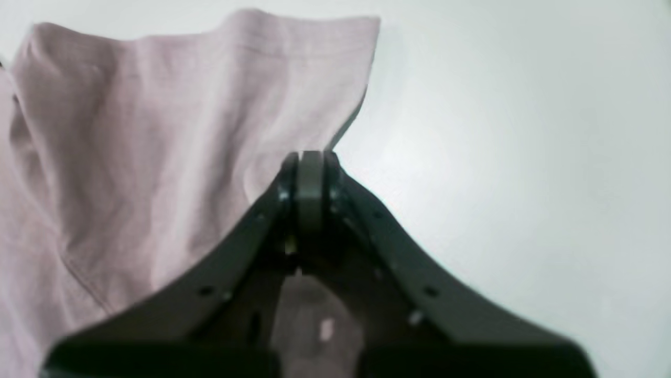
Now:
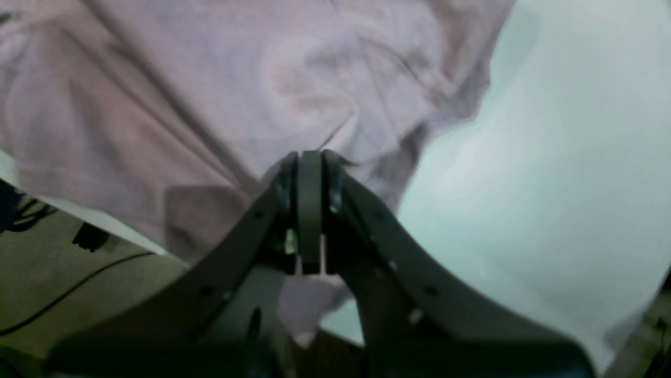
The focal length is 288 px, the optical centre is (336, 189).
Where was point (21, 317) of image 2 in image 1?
out of view
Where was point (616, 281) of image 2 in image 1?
out of view
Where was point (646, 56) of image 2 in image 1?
out of view
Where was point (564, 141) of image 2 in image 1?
out of view
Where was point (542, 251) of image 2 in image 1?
out of view
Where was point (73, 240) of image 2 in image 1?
out of view
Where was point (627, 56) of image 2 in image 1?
out of view
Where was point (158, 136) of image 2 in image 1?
out of view
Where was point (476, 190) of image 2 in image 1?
out of view
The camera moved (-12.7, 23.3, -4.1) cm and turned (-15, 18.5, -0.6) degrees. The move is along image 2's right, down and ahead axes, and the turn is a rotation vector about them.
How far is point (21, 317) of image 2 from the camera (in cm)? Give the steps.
Same point in image 1: out of view, so can't triangulate
Depth by eye ~ 78.2 cm
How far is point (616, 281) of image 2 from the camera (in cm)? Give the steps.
Same point in image 1: out of view, so can't triangulate
Depth by eye ~ 26.4 cm
